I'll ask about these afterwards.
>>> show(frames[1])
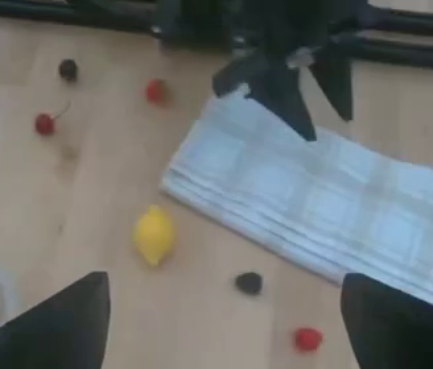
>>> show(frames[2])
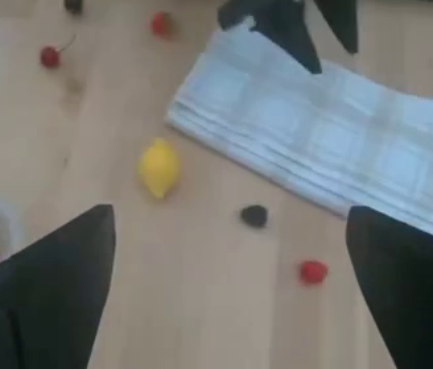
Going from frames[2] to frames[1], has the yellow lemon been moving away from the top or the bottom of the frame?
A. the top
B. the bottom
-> A
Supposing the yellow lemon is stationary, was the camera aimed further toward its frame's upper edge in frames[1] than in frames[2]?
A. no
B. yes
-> B
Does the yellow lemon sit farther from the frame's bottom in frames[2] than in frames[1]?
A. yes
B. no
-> A
